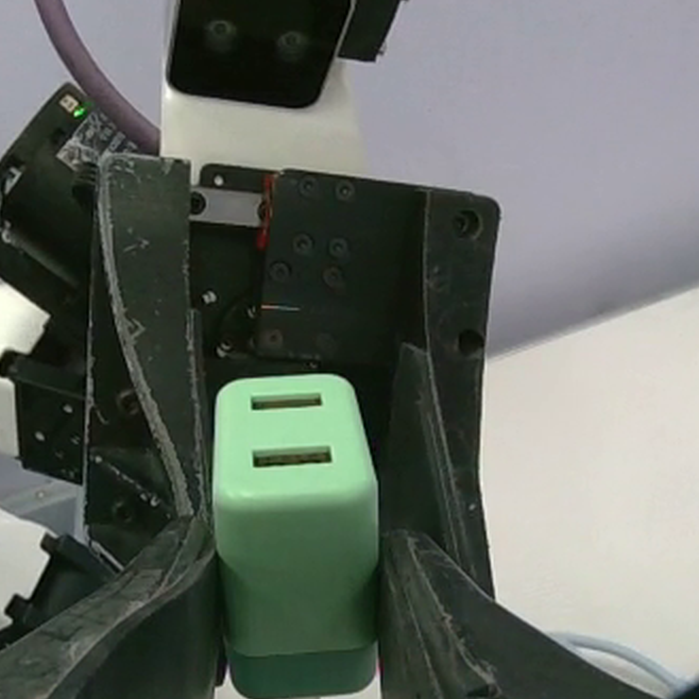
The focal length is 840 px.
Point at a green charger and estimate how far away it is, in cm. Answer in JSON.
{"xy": [294, 479], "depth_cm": 12.6}
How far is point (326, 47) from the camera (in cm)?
21.0
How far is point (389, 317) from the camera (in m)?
0.224
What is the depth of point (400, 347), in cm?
21.7
